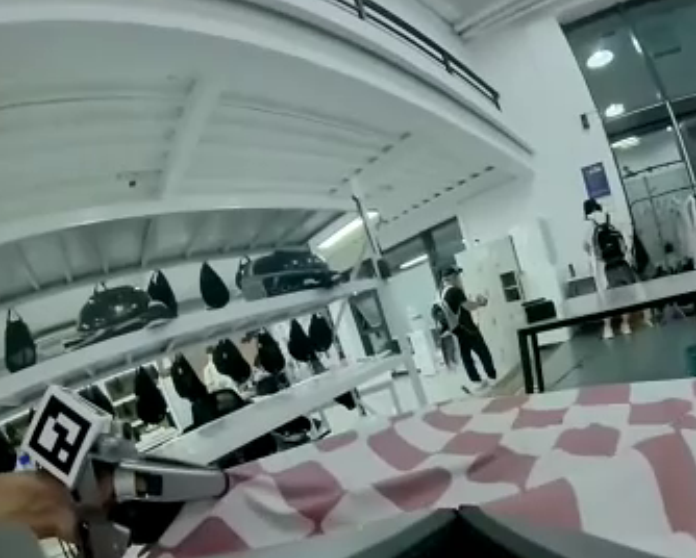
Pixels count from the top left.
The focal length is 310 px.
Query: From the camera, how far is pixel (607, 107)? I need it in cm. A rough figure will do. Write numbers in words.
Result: Three hundred twenty-one centimetres
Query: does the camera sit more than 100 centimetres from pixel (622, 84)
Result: Yes
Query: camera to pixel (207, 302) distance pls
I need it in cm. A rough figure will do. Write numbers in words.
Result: One hundred seventy-three centimetres
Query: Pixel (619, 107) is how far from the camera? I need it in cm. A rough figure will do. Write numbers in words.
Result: Three hundred eight centimetres
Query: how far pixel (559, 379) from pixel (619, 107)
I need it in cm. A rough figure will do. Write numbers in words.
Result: Three hundred eighty-four centimetres
